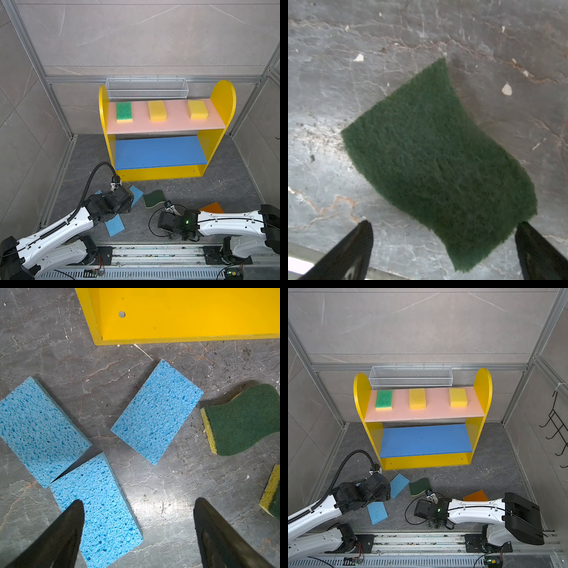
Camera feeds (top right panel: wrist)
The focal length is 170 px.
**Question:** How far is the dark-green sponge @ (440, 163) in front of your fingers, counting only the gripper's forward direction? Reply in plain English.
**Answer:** The dark-green sponge @ (440, 163) is 1.8 cm ahead.

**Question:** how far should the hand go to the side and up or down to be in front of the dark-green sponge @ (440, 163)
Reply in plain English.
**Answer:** 0.5 cm to the left and 2.9 cm up, roughly.

